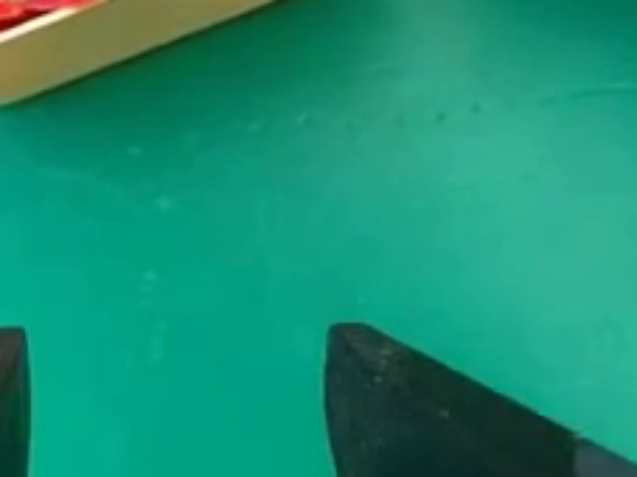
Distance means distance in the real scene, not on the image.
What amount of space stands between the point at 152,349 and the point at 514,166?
109 mm

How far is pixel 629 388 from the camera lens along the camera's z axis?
24.4 centimetres

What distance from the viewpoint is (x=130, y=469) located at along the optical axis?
0.255 meters

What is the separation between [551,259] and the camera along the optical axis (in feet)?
0.828

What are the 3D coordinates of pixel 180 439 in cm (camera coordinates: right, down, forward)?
(-3.9, 5.6, 25.5)

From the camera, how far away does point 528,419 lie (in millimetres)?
84

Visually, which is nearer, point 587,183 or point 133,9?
point 133,9

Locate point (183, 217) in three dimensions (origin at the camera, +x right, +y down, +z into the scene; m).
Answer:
(-0.040, -0.006, 0.267)

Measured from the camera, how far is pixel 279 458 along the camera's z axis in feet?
0.823

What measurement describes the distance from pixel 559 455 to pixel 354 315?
179 millimetres

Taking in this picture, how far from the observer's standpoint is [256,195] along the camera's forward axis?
0.871ft

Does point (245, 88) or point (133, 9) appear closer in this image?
point (133, 9)

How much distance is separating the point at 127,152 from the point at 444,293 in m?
0.100

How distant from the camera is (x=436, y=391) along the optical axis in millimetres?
88

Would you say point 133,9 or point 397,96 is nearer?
point 133,9

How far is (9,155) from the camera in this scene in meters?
0.279

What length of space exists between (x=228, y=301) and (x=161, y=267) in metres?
0.023

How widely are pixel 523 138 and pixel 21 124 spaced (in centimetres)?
14.8

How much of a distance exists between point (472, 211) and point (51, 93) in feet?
0.430

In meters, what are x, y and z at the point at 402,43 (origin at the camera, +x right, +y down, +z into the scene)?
(0.022, -0.055, 0.268)

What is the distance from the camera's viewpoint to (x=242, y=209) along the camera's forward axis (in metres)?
0.265
